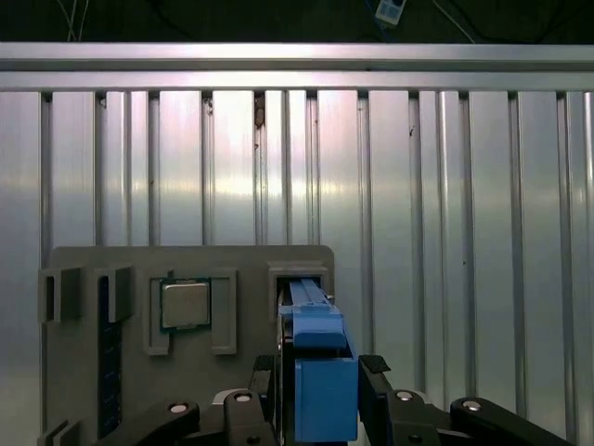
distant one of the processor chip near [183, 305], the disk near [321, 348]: the processor chip
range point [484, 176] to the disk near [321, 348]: 23.0 cm
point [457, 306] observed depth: 28.4 cm
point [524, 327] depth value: 28.6 cm
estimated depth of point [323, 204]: 28.1 cm
